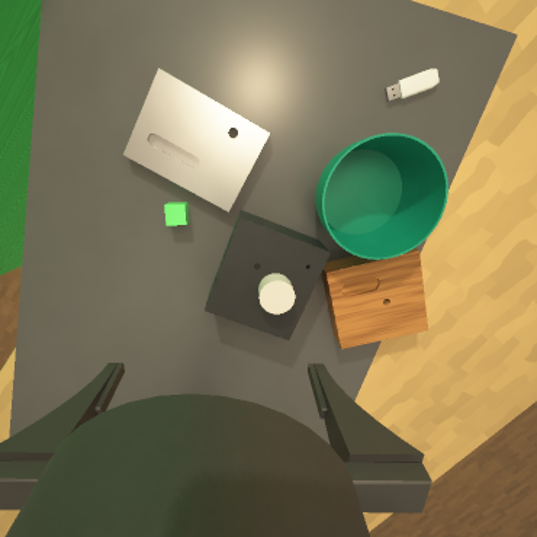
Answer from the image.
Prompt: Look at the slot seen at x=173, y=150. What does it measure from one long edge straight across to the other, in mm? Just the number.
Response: 11

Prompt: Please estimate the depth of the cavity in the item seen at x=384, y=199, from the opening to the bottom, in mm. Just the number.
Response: 66

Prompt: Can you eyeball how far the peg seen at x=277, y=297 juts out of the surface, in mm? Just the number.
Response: 22

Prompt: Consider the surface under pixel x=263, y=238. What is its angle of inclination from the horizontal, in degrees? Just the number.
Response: 0

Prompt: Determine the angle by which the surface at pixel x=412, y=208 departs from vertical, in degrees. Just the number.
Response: 9

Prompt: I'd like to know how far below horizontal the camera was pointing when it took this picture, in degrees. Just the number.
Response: 73

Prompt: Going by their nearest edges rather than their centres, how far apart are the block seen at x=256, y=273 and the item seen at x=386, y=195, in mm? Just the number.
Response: 10

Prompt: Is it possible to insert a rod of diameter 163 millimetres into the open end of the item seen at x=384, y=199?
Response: no

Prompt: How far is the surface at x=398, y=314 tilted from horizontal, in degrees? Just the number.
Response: 0

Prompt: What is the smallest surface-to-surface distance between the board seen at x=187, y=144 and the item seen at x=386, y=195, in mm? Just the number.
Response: 60

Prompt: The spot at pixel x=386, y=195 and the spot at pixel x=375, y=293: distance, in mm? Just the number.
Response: 100

